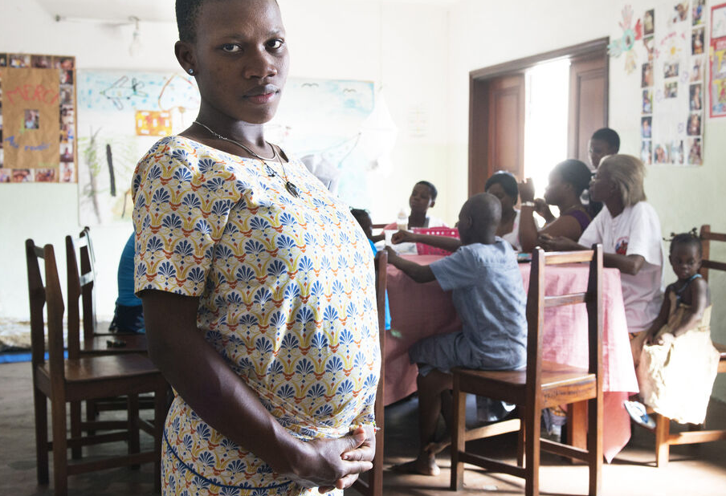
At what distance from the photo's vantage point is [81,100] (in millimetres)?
6196

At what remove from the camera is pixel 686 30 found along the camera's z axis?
164 inches

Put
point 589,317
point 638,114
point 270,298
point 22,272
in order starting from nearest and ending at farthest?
point 270,298 → point 589,317 → point 638,114 → point 22,272

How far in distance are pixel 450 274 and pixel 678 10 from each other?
2.47m

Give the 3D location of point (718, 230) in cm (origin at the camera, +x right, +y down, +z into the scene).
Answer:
(185, -9, 401)

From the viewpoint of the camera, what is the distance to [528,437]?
8.46ft

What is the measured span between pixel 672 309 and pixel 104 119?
4.69 m

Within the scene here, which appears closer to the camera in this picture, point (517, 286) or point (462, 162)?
point (517, 286)

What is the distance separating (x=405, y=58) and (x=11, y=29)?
3.19 m

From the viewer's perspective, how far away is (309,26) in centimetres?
667

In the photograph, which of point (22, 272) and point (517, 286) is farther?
point (22, 272)

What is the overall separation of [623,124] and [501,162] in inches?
72.4

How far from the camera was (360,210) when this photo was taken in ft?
9.60

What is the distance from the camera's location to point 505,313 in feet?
9.11

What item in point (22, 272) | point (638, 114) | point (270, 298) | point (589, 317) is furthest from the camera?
point (22, 272)

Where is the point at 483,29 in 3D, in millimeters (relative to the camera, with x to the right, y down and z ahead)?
(991, -1805, 6414)

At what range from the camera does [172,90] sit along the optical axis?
634 cm

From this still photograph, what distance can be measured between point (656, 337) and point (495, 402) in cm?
73

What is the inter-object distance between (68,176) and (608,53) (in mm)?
4144

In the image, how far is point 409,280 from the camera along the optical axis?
2.95m

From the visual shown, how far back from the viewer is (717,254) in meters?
4.00

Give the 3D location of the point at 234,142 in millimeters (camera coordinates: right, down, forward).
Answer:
(-160, -131, 975)

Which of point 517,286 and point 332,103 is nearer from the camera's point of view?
point 517,286
